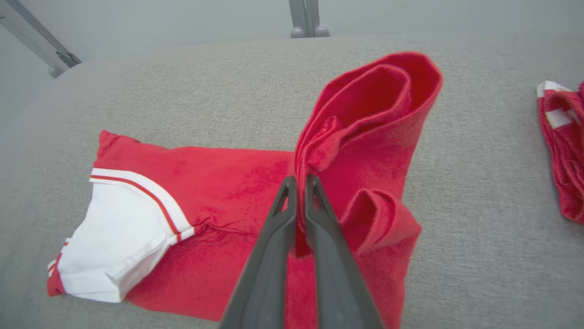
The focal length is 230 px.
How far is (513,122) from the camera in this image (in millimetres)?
214

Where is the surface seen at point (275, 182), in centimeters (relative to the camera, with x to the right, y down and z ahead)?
(-1.4, 1.7, 20.6)

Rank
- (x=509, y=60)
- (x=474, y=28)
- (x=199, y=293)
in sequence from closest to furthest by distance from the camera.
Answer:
(x=199, y=293) → (x=509, y=60) → (x=474, y=28)

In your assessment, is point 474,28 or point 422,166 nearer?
point 422,166

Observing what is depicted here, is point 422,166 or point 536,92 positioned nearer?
point 422,166

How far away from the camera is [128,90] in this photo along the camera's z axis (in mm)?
357

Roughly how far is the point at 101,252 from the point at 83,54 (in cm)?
111.6

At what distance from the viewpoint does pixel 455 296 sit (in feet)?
0.510

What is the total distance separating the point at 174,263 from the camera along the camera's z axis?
0.198 metres

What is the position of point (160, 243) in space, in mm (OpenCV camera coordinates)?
(-115, 71, 196)

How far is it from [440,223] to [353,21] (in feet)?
1.914

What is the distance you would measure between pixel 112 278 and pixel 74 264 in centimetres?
5.6

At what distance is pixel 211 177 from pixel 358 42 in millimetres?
284

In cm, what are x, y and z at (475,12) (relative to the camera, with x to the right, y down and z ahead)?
(42.6, -34.8, 49.5)

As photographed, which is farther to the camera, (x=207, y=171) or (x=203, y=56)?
(x=203, y=56)

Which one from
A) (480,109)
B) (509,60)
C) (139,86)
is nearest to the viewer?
(480,109)

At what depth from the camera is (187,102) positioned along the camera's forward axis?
0.309 m

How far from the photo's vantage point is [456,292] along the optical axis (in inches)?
6.15

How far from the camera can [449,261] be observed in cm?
16.6

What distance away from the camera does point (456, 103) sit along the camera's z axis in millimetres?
235

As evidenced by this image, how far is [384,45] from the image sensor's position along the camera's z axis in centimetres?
31.3

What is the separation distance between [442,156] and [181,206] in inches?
9.76

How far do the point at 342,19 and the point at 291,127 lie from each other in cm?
49.2
